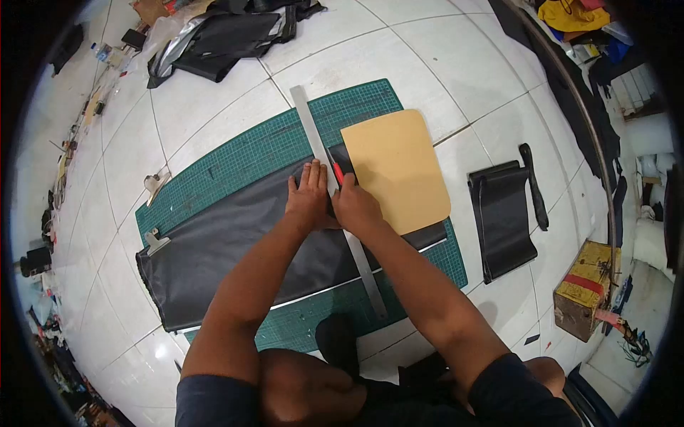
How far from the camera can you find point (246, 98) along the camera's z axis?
0.477m

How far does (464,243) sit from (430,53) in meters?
0.568

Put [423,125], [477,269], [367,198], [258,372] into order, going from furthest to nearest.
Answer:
[477,269], [423,125], [367,198], [258,372]

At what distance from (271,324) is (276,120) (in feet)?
1.729

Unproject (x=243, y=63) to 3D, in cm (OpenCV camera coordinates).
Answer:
(-30.3, -45.6, 46.7)

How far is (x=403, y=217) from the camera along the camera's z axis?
1.621 ft

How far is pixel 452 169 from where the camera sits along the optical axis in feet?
1.657

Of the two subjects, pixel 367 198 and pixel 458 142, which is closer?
pixel 367 198

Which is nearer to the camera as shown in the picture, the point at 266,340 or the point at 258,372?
the point at 258,372

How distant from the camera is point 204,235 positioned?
1.598ft

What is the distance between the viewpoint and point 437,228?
498 mm

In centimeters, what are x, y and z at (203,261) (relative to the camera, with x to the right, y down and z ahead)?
(-39.7, 11.8, 50.4)

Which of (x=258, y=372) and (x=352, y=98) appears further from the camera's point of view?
(x=352, y=98)

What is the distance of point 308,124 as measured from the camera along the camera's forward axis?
483mm

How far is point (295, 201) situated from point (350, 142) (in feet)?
0.606

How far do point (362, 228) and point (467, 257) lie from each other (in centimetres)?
34.3

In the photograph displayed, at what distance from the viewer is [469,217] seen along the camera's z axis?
510 mm

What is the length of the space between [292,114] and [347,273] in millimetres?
407

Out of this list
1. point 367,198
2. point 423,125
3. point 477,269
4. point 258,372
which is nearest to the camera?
point 258,372

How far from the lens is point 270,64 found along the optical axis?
47.2 centimetres

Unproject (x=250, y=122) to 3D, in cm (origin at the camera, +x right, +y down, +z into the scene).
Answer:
(-24.6, -24.7, 47.9)

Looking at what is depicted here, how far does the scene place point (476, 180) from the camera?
0.489 m

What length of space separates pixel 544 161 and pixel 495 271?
1.403 feet
